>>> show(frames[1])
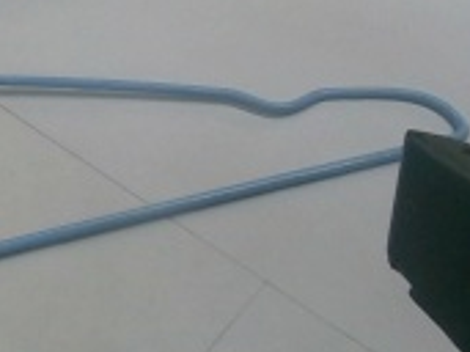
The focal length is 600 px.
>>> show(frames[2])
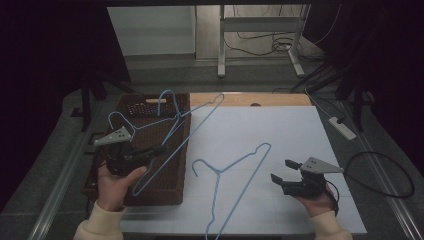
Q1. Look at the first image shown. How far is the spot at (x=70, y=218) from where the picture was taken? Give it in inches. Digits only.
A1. 8.1

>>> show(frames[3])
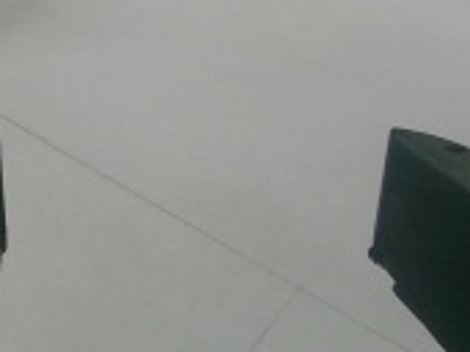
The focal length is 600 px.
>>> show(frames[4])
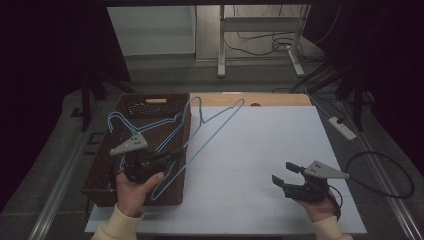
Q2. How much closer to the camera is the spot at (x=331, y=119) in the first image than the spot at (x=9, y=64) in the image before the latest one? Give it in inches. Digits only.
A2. 2.0

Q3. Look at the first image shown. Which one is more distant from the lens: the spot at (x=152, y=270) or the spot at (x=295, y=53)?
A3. spot at (x=295, y=53)

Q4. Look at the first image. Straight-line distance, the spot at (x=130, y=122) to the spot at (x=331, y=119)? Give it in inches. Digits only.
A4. 3.1

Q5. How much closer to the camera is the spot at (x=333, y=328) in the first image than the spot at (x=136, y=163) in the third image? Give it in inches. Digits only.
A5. 2.4

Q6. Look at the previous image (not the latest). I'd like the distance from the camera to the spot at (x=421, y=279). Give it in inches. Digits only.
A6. 3.8

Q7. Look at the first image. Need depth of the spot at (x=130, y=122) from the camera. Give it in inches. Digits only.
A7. 9.4

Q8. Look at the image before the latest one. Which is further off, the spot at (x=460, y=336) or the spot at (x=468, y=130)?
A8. spot at (x=468, y=130)

